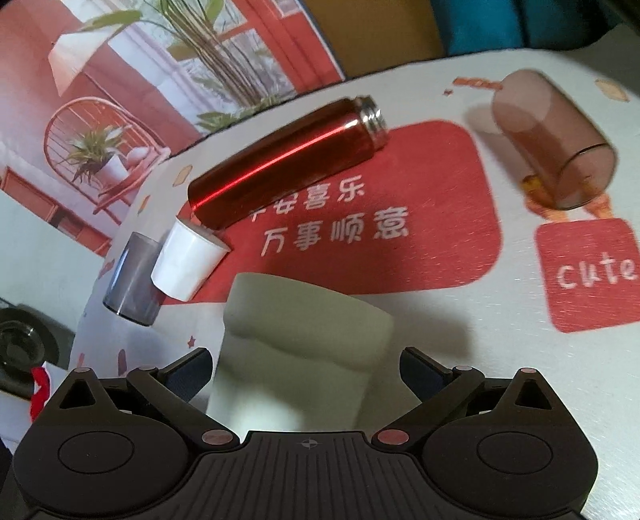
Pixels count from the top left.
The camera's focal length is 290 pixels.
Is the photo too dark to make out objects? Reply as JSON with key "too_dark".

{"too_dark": false}

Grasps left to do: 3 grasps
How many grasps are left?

3 grasps

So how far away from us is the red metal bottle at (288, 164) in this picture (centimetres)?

~25.4 cm

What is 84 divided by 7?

It's 12

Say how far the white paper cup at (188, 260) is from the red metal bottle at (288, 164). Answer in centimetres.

~12.6 cm

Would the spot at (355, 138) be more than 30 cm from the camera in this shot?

No

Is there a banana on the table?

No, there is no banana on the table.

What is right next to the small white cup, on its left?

A clear grey cup is next to the small white cup.

